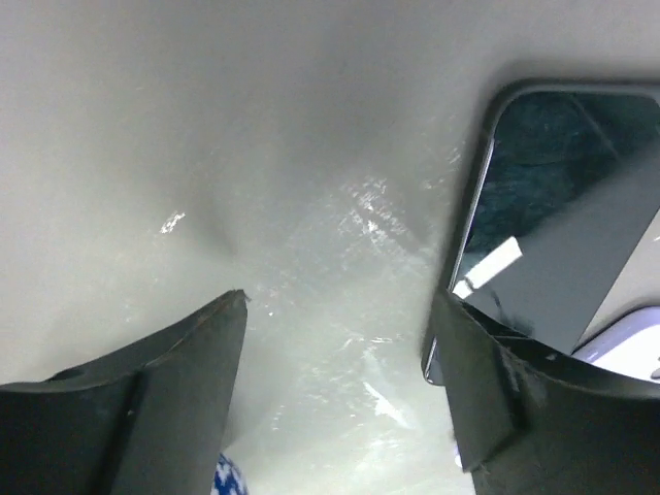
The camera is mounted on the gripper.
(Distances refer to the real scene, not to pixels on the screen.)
<question>How far apart, point to point, are the point at 469,277 and the point at 562,264? Reply in plain English.</question>
<answer>Looks like 3.9 centimeters.</answer>
<question>Please tell me the depth of the point at 626,357 as seen from the camera. Reply in plain English.</question>
<answer>Looks like 20.5 centimeters.</answer>
<question>How far away does the point at 30,243 sit from the point where this was shot? Reply in plain English.</question>
<answer>The camera is 15.5 centimeters from the point at 30,243.</answer>
<question>What's the straight distance from the point at 626,357 over to the point at 30,243? Reply in plain English.</question>
<answer>Somewhere around 27.9 centimeters.</answer>
<question>Check whether the point at 556,258 lies at a greater depth than the point at 335,119.</question>
<answer>yes</answer>
<question>Say which is more distant from the camera: the point at 469,277 or the point at 408,207. Reply in plain English.</question>
<answer>The point at 469,277 is farther.</answer>
